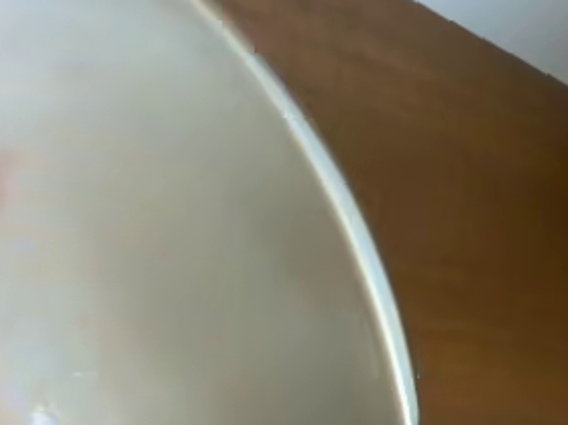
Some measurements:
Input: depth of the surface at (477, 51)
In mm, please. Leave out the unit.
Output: 659
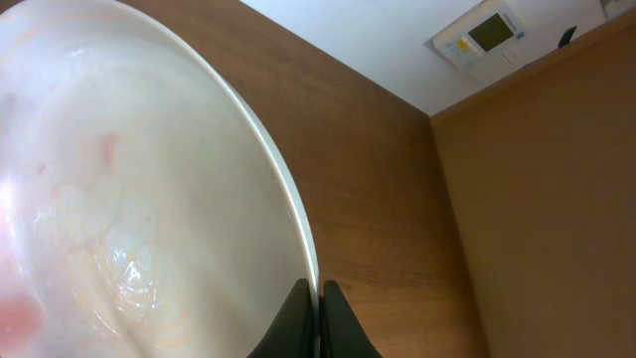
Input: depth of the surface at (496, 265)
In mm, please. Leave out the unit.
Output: 656
